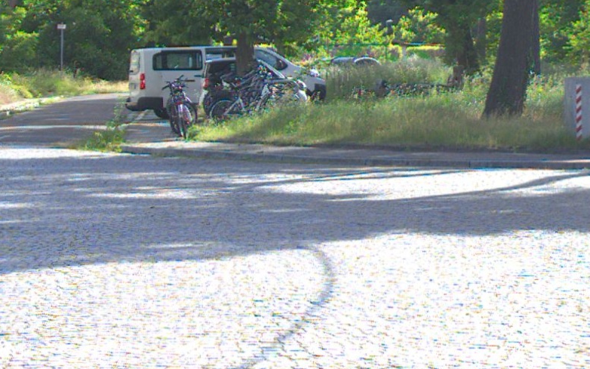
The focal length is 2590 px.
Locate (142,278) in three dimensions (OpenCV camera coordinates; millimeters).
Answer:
(-1024, 631, 17488)

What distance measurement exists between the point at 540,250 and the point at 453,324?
16.8ft

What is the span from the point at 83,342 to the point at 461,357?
2.03 metres

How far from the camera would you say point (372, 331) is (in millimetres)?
14283

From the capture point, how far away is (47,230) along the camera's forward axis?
22.3 metres

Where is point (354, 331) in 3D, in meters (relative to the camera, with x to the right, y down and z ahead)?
(0.33, 0.80, 14.24)

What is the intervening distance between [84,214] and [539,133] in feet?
51.9

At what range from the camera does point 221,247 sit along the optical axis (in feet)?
66.1

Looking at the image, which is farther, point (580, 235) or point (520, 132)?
point (520, 132)

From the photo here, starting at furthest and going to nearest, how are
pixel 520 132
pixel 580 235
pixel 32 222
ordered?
pixel 520 132, pixel 32 222, pixel 580 235

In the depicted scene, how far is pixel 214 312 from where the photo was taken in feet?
49.9

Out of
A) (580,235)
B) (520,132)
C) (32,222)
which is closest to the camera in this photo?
(580,235)

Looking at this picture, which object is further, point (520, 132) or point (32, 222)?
point (520, 132)

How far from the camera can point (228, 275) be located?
57.8 ft

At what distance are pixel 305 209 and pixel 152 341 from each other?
11.6 m

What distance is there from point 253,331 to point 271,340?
0.38 m

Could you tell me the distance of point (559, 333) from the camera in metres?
14.5

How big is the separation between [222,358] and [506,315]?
2862mm

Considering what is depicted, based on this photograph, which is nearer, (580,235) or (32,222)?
(580,235)

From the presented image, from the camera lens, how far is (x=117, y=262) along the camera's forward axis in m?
18.8

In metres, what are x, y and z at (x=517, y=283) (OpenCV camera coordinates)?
(1.48, 0.65, 17.22)

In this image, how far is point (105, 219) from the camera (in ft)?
76.8

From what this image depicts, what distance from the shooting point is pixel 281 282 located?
56.0ft
